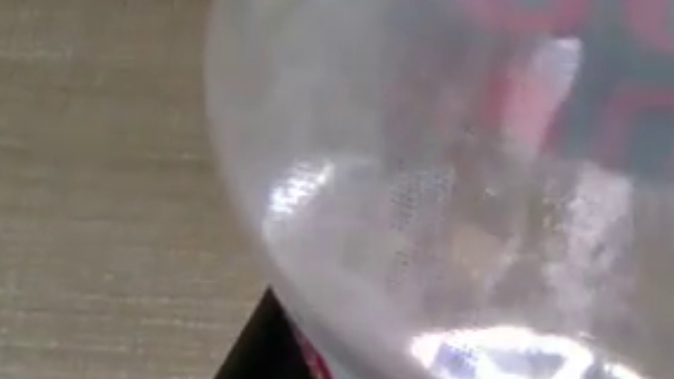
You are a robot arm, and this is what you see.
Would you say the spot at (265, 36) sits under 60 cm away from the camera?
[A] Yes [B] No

[A] Yes

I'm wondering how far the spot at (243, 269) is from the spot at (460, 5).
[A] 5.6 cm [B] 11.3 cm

[B] 11.3 cm

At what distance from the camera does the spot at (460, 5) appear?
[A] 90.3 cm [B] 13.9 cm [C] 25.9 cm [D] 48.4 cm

[C] 25.9 cm

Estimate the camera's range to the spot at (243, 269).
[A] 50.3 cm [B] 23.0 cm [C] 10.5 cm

[B] 23.0 cm

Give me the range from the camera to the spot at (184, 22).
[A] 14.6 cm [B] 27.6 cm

[B] 27.6 cm

